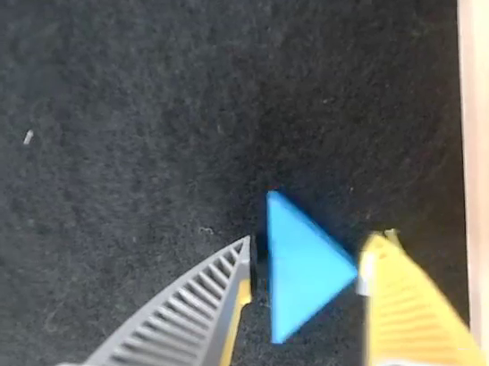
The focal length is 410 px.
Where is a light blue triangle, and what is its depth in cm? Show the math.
Pixel: (303, 265)
Edges: (267, 267), (355, 265)
Apparent size = √((355 − 267)² + (267 − 265)²) = 88 px
True size ≈ 2.5 cm
Distance from the camera = focal length × true size / apparent size = 410 × 2.5 / 88 = 11.6 cm
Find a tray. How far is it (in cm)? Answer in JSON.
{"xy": [484, 158], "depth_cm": 10.4}
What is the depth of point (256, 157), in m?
0.11
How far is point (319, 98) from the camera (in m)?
0.10
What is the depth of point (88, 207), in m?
0.12
